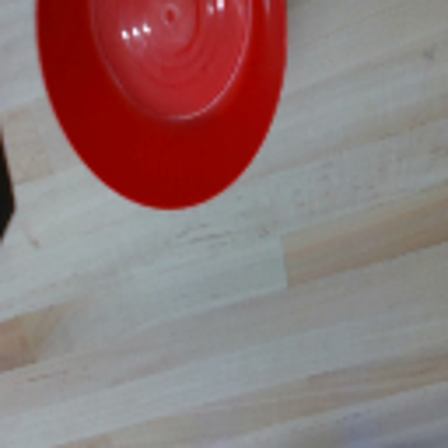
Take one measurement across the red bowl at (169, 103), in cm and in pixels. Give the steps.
Physical span ≈ 11.1 cm
Edge pixels: (54, 105), (274, 105)
Apparent span = 274 - 54 = 220 px
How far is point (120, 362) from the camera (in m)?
0.335
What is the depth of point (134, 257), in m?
0.298
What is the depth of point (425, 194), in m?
0.282
